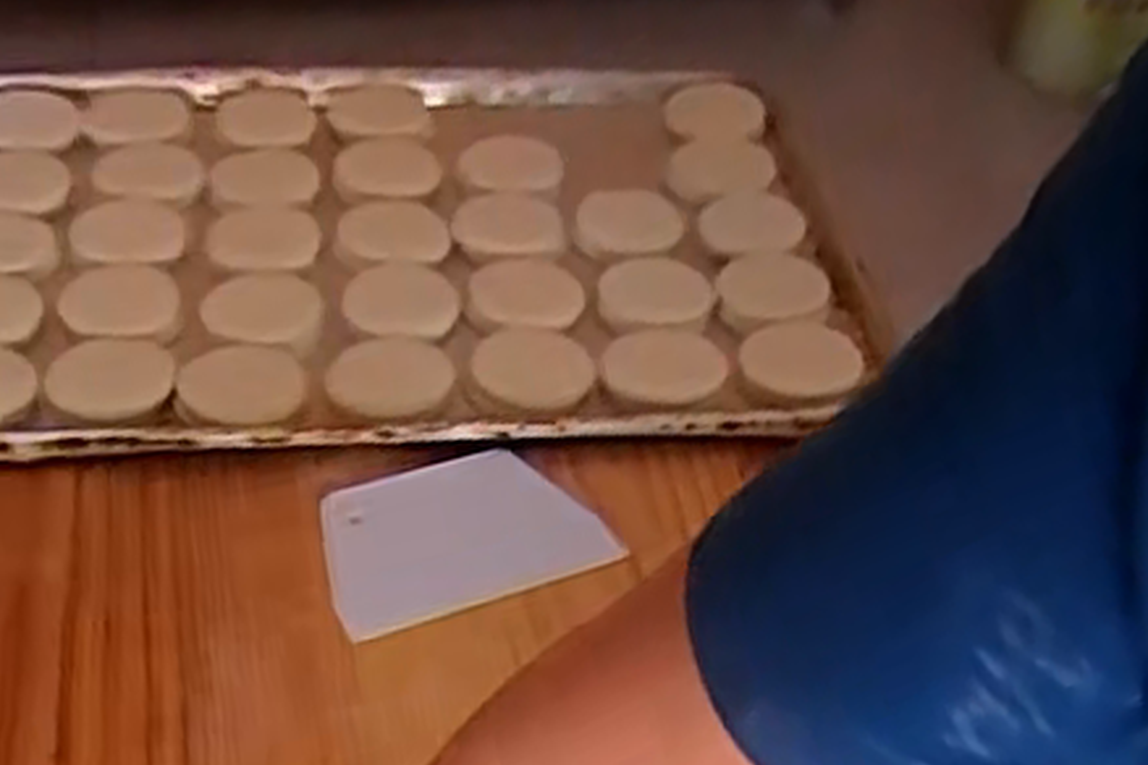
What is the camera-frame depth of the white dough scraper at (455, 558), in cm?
86.3
